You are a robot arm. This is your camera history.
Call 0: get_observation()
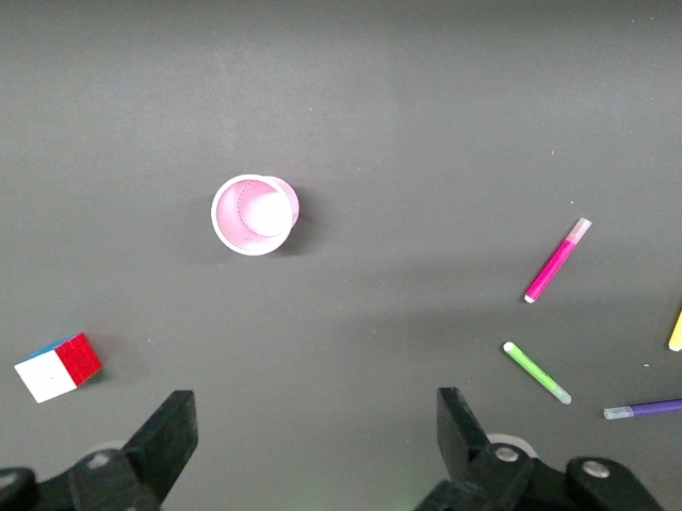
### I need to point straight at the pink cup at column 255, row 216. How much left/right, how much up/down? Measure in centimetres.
11 cm to the left and 9 cm up.

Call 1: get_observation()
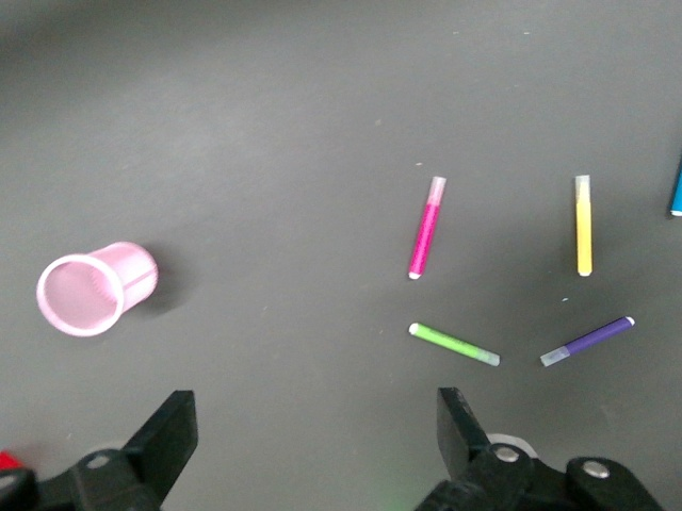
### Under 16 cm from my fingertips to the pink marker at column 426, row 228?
no

